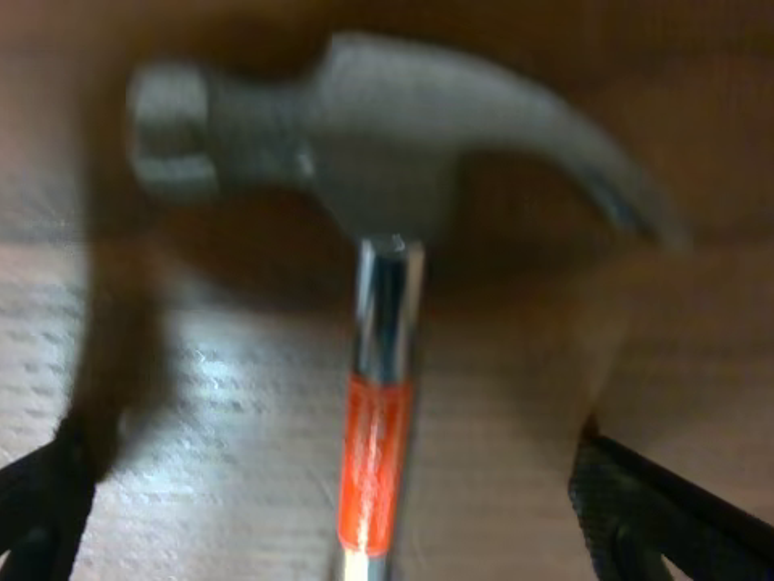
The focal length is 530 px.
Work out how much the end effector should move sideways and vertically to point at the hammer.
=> 0.4 cm right, 6.0 cm up
